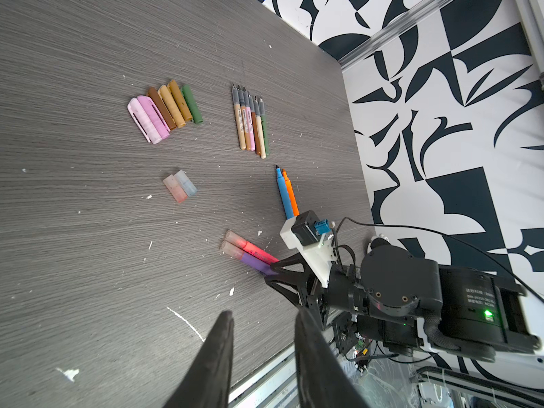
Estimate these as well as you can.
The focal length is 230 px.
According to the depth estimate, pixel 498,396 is sixty-five centimetres from the camera.
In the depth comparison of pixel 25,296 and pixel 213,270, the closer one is pixel 25,296.
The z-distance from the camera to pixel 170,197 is thirty-one centimetres.
